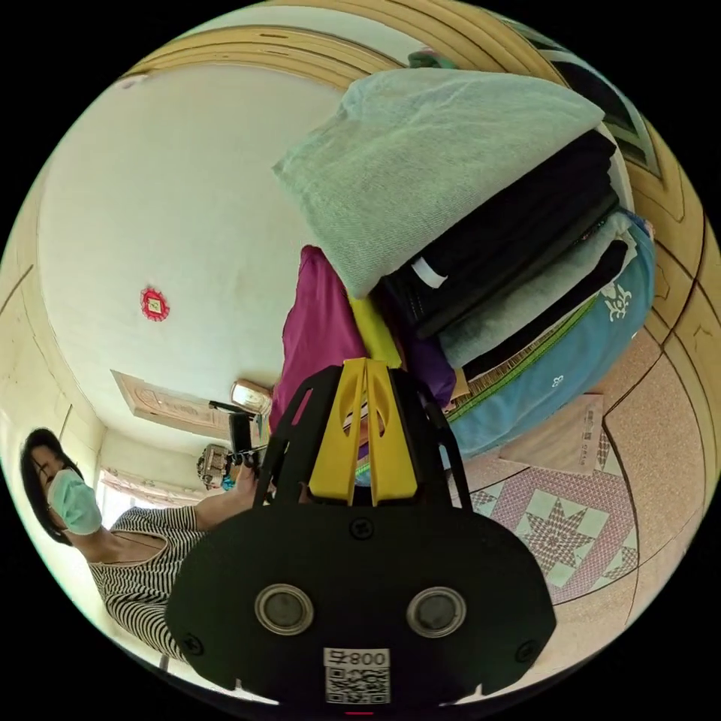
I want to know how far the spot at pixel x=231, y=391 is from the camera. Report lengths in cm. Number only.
160.1
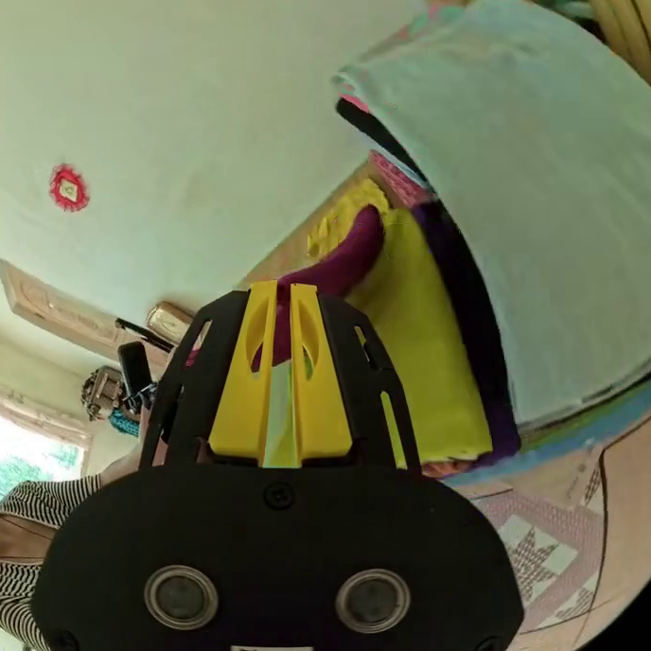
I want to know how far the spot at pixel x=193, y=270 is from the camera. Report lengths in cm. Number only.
130.1
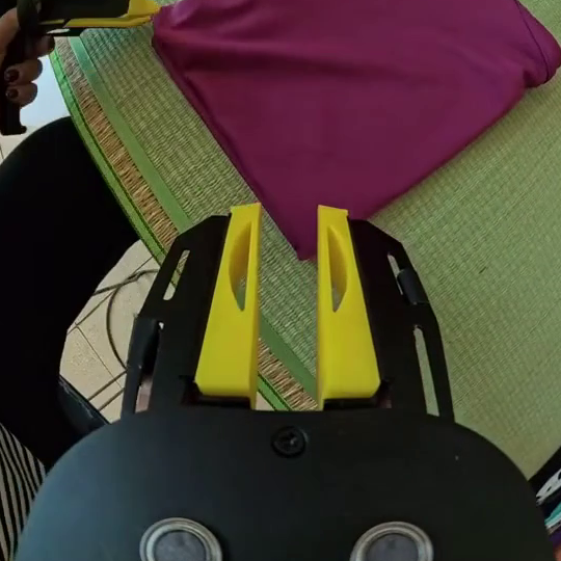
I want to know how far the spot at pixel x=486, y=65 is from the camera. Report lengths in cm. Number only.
21.0
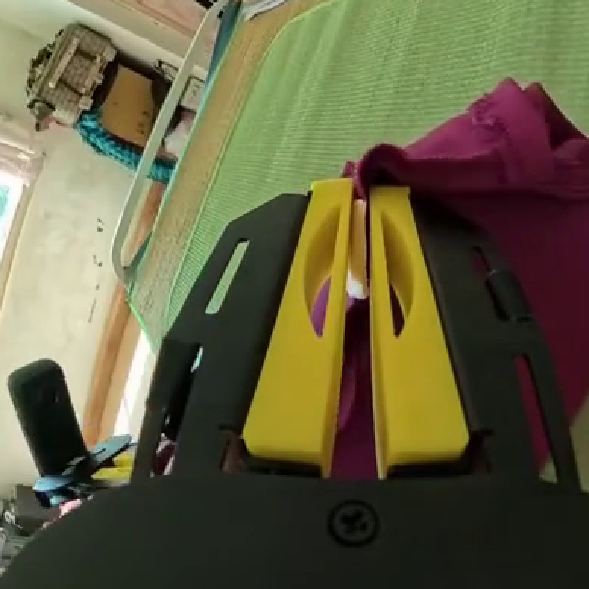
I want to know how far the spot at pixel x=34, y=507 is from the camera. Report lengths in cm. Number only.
309.6
